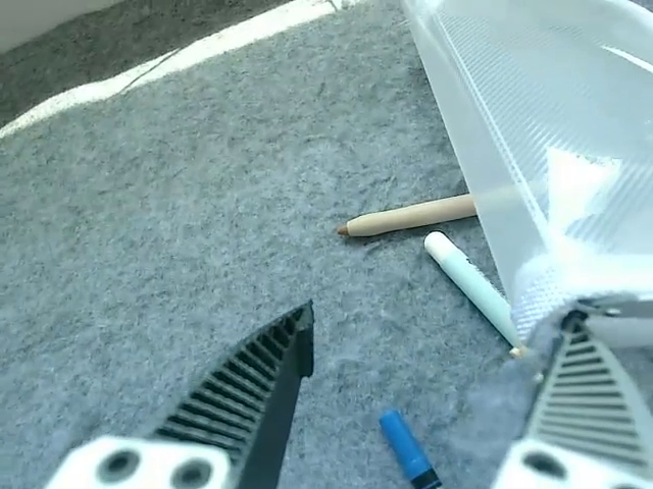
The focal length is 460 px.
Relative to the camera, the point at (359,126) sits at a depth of 10.7 inches.
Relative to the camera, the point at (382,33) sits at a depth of 12.0 inches.
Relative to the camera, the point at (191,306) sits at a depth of 9.6 inches.
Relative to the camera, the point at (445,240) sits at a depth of 8.5 inches.
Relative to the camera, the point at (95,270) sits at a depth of 10.7 inches.
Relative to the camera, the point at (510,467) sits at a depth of 2.7 inches.
